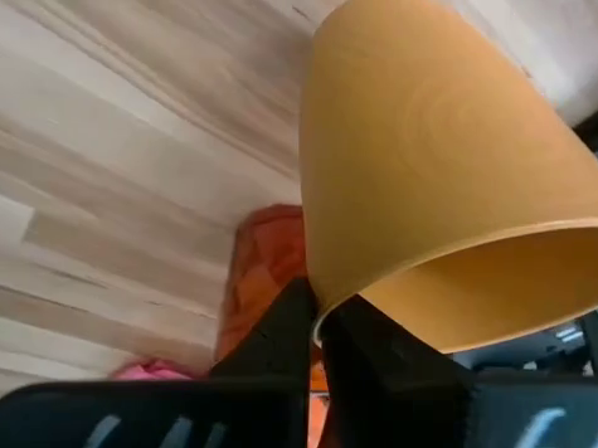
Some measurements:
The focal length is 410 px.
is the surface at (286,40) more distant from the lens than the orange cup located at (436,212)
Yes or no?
yes

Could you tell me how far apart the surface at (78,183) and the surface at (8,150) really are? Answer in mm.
around 35 mm

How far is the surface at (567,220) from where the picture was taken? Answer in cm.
around 7.1 cm

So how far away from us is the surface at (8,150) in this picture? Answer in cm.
around 19.2 cm

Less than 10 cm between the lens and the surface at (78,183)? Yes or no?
no

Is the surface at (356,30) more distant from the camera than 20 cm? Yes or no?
no

